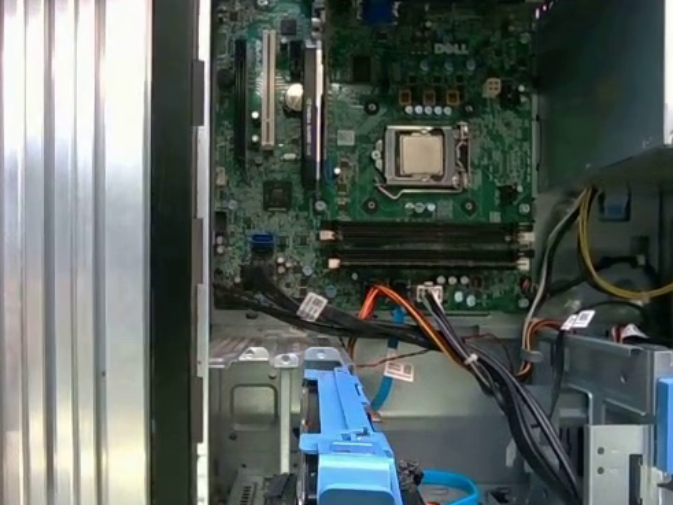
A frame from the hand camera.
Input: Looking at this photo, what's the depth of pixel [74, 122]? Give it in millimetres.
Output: Roughly 422 mm from the viewpoint.
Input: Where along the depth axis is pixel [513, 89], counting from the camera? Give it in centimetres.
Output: It's about 42.6 cm away.
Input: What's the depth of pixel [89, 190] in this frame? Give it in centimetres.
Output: Depth: 42.1 cm.
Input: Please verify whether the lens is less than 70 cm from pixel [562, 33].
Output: Yes
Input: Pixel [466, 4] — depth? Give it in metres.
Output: It's 0.434 m away.
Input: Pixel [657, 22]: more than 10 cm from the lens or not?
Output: Yes
